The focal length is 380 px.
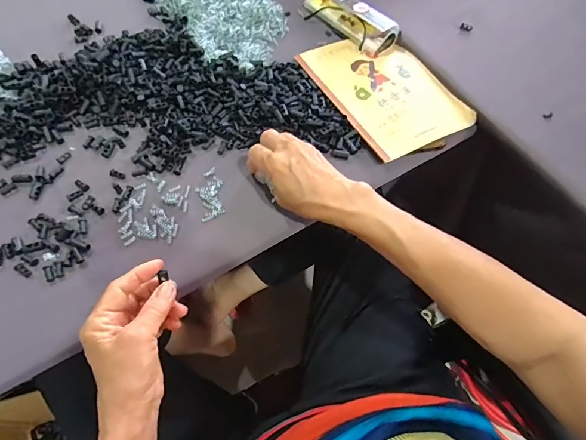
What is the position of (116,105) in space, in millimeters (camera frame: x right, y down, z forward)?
(-216, -140, 476)

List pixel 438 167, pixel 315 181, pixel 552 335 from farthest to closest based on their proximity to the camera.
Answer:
pixel 438 167
pixel 315 181
pixel 552 335

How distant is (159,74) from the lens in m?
0.495

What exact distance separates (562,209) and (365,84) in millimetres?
280

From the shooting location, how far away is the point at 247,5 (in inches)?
22.29

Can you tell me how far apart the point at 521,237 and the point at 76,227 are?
55.8 centimetres

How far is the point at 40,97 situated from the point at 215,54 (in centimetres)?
22.1

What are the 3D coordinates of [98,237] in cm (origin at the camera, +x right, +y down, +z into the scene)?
(-20.1, 1.9, 40.0)

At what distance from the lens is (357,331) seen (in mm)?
459

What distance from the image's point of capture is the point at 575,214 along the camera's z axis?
1.390ft

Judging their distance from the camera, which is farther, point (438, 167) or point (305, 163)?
point (438, 167)

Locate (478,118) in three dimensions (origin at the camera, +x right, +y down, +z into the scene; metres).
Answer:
(0.236, -0.129, 0.483)

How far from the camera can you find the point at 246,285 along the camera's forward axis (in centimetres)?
73.2

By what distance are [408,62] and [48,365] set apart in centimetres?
54.9

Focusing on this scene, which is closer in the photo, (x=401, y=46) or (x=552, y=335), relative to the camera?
(x=552, y=335)

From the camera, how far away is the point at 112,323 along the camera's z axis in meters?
0.309

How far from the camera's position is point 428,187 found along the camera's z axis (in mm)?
642

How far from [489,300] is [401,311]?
0.582ft

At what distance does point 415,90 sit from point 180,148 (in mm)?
308

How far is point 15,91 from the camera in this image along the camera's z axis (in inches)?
19.24

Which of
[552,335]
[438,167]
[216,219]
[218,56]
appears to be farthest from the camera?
[438,167]

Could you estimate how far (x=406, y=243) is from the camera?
33.6 centimetres
